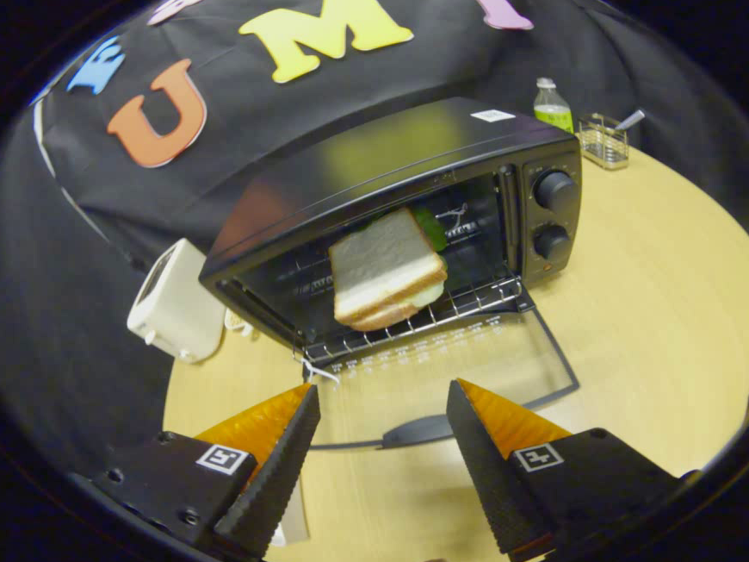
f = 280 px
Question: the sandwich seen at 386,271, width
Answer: 4 inches

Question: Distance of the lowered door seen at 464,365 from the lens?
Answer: 11 inches

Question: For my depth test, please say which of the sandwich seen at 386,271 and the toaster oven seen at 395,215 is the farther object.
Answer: The toaster oven

